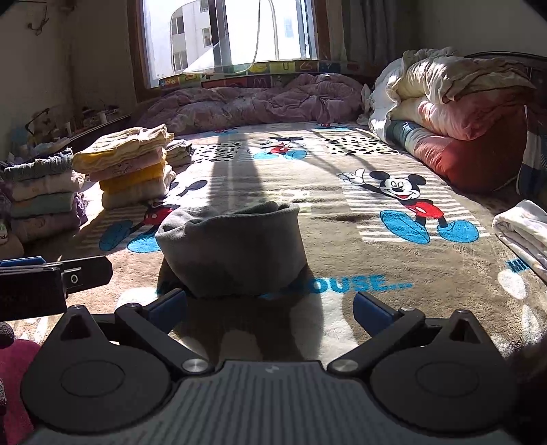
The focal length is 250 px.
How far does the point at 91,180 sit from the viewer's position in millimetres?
521

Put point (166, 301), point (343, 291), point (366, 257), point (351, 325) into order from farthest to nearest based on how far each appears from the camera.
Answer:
point (366, 257) > point (343, 291) > point (351, 325) > point (166, 301)

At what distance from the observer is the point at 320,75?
139.8 centimetres

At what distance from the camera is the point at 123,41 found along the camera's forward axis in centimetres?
131.6

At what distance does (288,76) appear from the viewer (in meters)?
1.510

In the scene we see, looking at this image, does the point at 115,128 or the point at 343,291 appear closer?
the point at 343,291

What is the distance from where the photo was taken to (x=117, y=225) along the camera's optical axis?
511 mm

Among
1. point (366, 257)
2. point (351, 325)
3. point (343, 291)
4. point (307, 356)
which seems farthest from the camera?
point (366, 257)

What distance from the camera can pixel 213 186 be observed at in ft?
2.085

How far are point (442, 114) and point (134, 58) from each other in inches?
81.14

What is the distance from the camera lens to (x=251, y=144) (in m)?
0.996

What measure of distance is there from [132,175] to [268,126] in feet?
3.024

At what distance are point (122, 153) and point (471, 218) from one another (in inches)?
32.20

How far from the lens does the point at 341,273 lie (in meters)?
0.343

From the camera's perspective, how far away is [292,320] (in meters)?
0.286

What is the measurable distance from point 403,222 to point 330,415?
1.514 ft

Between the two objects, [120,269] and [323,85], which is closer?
[120,269]

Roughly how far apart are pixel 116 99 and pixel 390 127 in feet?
6.468

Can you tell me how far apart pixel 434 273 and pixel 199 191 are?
0.542m

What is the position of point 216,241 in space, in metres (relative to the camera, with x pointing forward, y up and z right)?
(0.304, -0.010, -0.069)

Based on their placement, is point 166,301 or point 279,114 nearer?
point 166,301

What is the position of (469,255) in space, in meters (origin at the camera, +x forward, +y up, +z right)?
(0.328, -0.038, 0.324)

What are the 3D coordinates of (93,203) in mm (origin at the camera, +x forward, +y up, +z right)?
(642, 89, -558)
